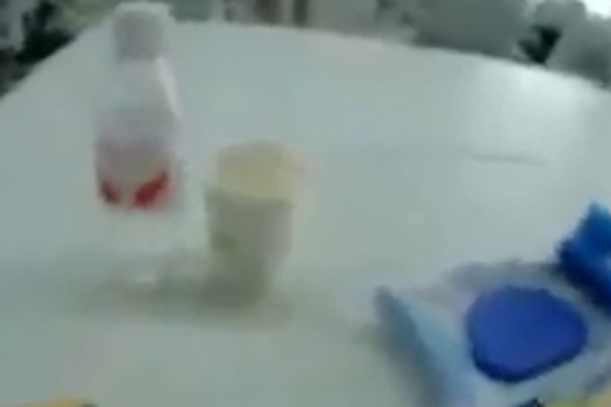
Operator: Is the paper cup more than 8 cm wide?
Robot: no
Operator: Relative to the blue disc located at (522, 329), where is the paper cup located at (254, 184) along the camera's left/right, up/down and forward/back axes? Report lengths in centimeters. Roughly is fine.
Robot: left: 18, up: 10 and back: 1
